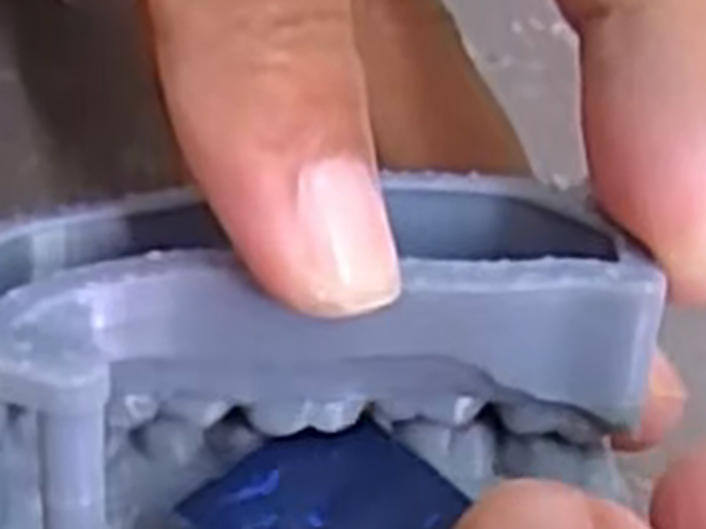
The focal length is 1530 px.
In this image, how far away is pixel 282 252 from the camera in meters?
0.116

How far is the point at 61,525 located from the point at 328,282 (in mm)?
28

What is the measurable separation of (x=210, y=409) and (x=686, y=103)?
48 millimetres

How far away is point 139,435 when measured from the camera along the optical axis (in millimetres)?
138

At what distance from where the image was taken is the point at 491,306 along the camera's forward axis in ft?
0.409

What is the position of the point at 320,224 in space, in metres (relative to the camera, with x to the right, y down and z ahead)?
(-0.002, -0.003, 0.116)

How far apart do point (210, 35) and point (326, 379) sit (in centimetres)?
3.3

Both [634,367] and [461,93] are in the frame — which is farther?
[461,93]

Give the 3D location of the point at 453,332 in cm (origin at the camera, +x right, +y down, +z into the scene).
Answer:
(0.8, 0.6, 12.6)

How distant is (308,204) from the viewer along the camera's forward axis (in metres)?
0.116

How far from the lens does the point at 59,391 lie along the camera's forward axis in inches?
4.31

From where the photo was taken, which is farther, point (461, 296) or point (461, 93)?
point (461, 93)

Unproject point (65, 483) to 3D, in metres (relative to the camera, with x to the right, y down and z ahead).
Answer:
(-0.022, 0.017, 0.115)

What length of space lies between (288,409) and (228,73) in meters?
0.034

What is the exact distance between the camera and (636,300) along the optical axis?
0.412ft

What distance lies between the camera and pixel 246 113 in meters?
0.113

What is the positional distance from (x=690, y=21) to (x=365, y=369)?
0.039 metres

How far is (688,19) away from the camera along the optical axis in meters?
0.125

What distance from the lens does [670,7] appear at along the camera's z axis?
12.5cm
